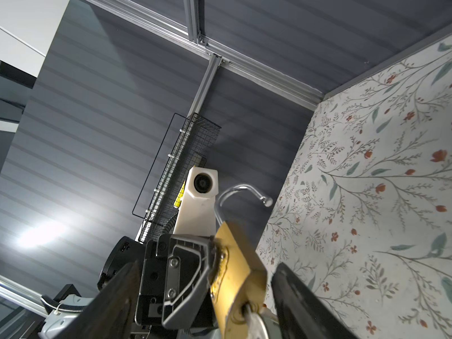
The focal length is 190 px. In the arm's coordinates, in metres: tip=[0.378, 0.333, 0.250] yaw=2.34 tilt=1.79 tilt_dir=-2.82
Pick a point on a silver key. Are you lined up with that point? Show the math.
Silver key: pixel (256, 323)
Going straight down, the gripper lands at: (226, 285)
Offset right in the picture ≈ -0.005 m, after correcting for the viewing angle (in raw pixels, the point is right of the landing spot)
Offset up in the picture ≈ -0.008 m
Picture right, in the arm's axes = (cos(yaw), sin(yaw)) = (cos(2.34), sin(2.34)) = (-0.696, 0.718)
Picture up, in the arm's axes = (-sin(yaw), cos(yaw)) = (-0.718, -0.696)
Move = offset right × picture right + offset up × picture up = -0.005 × (-0.696, 0.718) + (-0.008) × (-0.718, -0.696) = (0.009, 0.002) m
Target = tip + move = (0.378, 0.333) + (0.009, 0.002) = (0.387, 0.335) m
Distance to move = √(0.009² + 0.002²) = 0.009 m
Lined up (within 0.02 m)? 0.009 < 0.02, so yes
